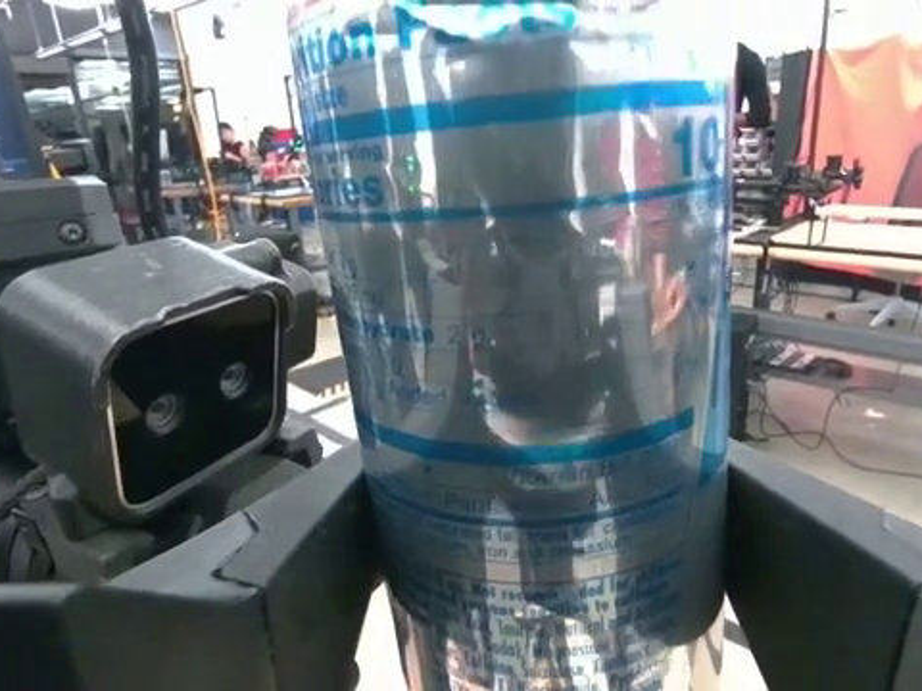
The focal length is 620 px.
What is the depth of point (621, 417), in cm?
7.1
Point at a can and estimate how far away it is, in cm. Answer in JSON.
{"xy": [519, 121], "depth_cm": 6.1}
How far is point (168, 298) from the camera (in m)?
0.121
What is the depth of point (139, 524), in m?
0.132
